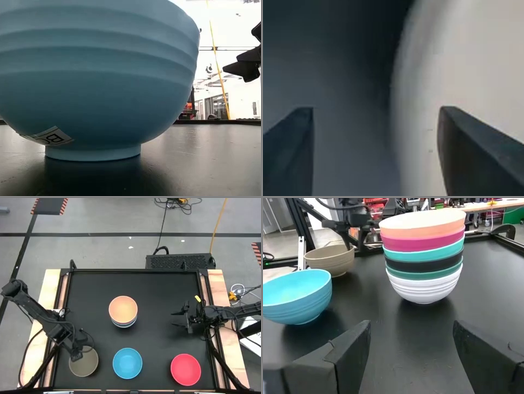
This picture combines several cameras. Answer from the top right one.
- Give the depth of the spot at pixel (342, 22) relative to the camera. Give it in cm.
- I'd estimate 15.5 cm.
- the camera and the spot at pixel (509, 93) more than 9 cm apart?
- Yes
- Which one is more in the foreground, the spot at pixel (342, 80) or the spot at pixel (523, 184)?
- The spot at pixel (523, 184), by the look of it.
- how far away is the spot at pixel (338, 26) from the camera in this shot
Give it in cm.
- Roughly 15.5 cm.
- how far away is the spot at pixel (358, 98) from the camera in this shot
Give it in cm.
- 16.7 cm or so.
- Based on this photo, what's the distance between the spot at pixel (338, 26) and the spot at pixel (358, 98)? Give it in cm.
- About 2.9 cm.
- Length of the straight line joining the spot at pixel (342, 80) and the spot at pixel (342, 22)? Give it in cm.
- It comes to 2.2 cm.
